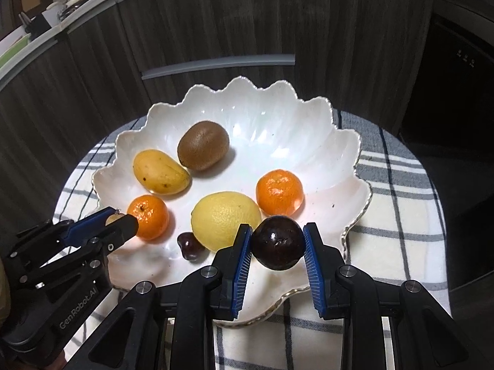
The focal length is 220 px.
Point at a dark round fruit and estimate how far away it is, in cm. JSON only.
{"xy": [279, 242], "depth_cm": 10.6}
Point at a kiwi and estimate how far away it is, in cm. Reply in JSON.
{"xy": [203, 145], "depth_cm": 23.1}
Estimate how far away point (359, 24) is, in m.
0.502
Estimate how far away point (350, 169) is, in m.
0.189
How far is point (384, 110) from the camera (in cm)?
72.6
